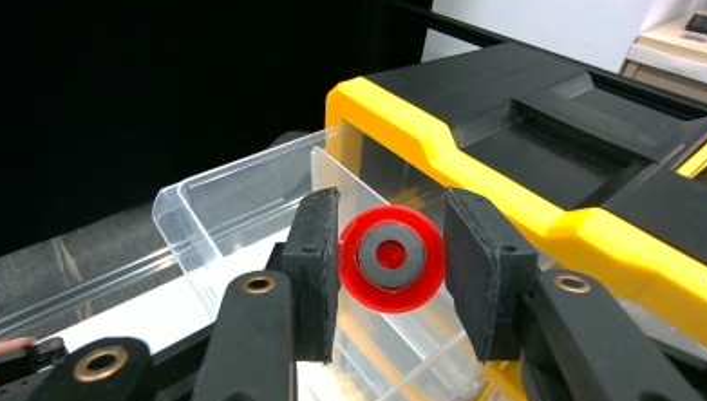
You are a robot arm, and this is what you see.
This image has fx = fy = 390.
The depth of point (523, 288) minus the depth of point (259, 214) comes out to -126 mm.
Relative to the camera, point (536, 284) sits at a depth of 70 mm.
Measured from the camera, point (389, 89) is 195 mm away.
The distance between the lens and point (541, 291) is 67 mm.
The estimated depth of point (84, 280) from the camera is 1235 mm.
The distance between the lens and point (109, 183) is 1288 mm.
